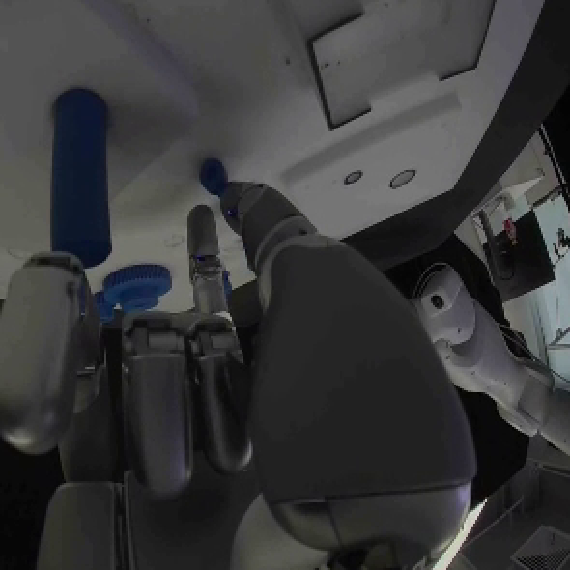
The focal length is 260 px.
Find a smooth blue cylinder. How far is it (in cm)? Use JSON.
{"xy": [80, 223], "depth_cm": 5.1}
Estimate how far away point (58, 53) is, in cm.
4.4
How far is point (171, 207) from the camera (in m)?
0.14
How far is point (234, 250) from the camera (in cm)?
20.9
